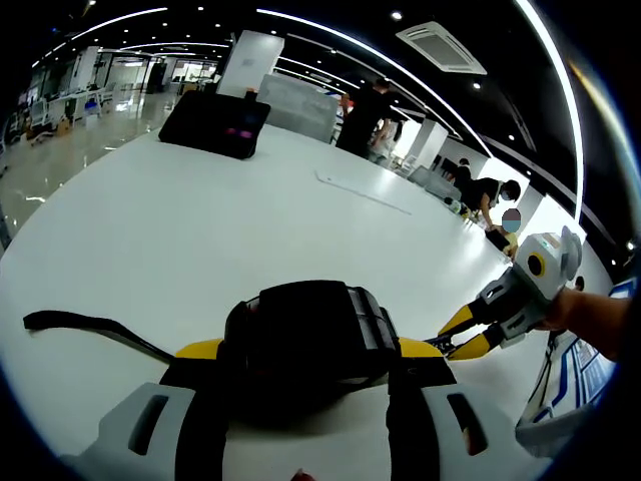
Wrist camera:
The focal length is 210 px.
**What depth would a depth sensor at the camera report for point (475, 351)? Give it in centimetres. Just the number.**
15.6

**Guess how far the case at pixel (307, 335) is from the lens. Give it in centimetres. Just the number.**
7.2

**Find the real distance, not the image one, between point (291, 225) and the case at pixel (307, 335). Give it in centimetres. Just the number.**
21.5

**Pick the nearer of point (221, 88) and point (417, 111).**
point (221, 88)

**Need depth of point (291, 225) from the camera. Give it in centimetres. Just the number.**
27.7

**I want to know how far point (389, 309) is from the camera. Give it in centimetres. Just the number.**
22.3

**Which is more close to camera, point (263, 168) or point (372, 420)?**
point (372, 420)

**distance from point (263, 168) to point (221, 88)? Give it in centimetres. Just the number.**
442.2

